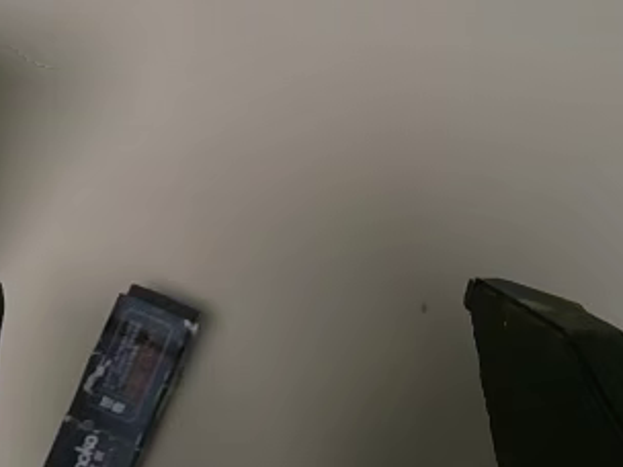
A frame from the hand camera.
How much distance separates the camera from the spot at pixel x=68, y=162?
Approx. 16.8 cm.
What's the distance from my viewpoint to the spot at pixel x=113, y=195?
Approx. 16.7 cm.
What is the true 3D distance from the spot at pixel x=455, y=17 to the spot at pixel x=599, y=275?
Approx. 6.4 cm.
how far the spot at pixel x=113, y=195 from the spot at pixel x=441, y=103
Approx. 7.4 cm.
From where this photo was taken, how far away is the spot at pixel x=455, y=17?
Approx. 19.0 cm.
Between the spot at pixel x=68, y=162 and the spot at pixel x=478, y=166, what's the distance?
Approx. 8.7 cm.
